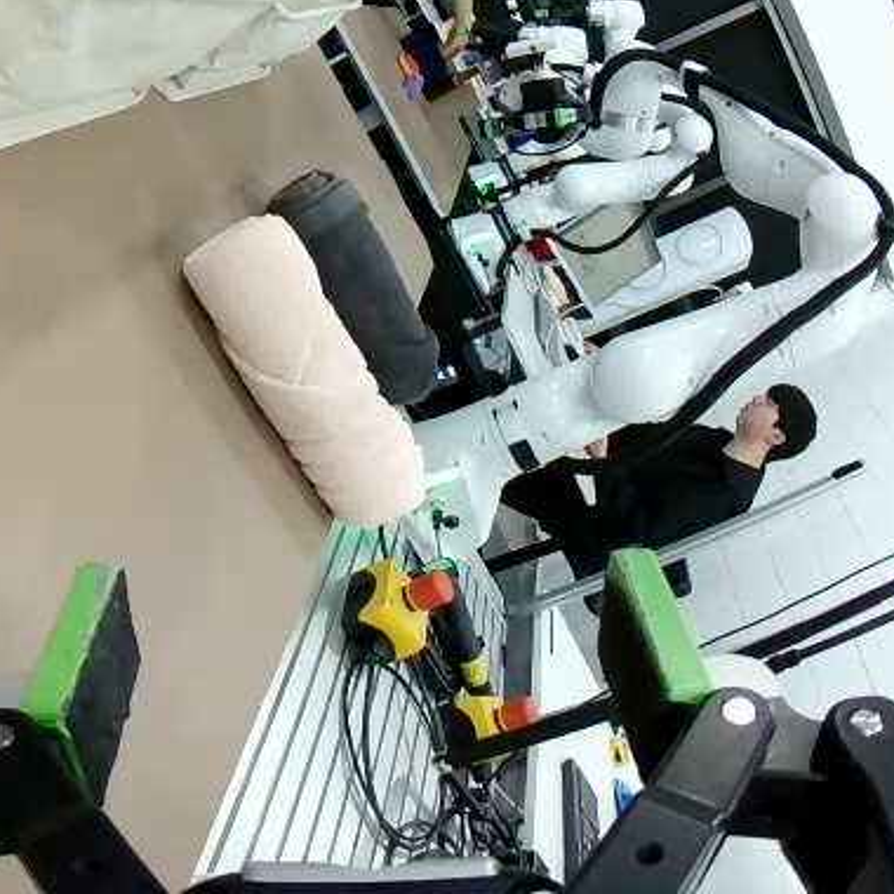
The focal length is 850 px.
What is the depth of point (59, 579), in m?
0.33
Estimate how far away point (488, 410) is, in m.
1.06
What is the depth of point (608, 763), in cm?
124.3
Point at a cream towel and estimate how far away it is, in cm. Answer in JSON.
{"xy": [304, 372], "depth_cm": 52.2}
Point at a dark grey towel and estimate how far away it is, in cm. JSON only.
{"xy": [356, 288], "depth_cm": 67.5}
